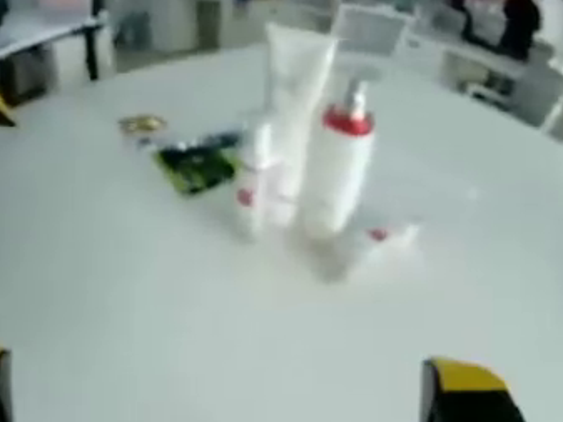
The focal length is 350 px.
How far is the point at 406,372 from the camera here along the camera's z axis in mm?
237

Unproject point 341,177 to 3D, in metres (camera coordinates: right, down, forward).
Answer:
(0.050, -0.027, 0.288)

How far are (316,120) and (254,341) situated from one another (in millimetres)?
177

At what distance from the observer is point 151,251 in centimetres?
30.1

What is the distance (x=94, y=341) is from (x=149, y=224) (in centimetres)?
13.7

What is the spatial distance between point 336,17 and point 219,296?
169.1 cm

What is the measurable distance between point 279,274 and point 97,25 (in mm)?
772

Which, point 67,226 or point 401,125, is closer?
point 67,226

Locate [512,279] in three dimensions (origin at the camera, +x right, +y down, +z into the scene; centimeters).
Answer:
(25.9, 7.6, 32.9)

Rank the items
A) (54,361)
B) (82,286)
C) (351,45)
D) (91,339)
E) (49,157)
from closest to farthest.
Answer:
1. (54,361)
2. (91,339)
3. (82,286)
4. (49,157)
5. (351,45)

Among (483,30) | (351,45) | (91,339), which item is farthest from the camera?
(483,30)

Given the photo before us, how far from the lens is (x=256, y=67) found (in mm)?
817

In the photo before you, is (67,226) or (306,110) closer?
(306,110)

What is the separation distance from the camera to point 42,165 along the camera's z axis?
388 millimetres

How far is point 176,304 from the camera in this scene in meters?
0.26

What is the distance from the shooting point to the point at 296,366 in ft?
0.77

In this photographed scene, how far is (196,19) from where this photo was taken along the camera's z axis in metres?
3.12

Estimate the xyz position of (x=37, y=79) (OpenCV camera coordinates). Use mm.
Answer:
(-1446, -808, 1661)

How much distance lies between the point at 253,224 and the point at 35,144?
0.38m

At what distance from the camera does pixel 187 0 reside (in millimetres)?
3008

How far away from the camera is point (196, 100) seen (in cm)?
60.0

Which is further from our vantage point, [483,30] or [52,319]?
[483,30]

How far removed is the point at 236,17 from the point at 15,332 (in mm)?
3071
